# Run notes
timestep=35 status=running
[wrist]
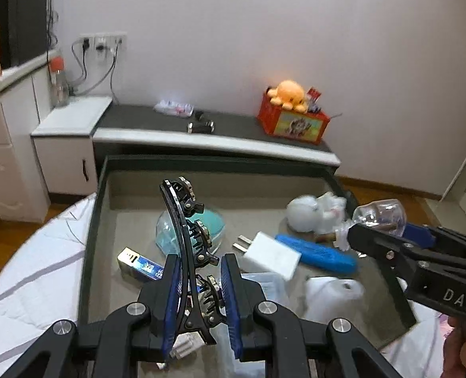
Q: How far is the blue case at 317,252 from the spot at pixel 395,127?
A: 181.8 centimeters
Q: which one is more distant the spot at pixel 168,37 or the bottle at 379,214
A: the spot at pixel 168,37
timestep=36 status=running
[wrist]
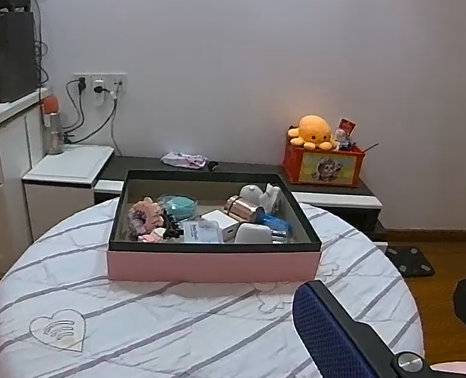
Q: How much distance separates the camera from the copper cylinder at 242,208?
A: 59.1 centimeters
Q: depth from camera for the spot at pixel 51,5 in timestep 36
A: 136.6 centimeters
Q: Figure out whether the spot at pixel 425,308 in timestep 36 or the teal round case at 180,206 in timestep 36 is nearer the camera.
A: the teal round case at 180,206 in timestep 36
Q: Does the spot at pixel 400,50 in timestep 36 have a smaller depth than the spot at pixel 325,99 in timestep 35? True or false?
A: false
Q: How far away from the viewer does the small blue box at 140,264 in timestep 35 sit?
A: 18.8 centimeters
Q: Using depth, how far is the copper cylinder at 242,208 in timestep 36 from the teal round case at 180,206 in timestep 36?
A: 9.9 centimeters
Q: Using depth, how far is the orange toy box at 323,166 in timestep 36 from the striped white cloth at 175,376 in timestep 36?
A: 133.4 centimeters
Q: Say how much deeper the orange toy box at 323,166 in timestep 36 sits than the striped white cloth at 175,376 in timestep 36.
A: 122.8 centimeters
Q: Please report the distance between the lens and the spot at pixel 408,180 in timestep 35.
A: 196.5 centimeters
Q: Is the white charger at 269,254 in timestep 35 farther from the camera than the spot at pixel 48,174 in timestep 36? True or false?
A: false
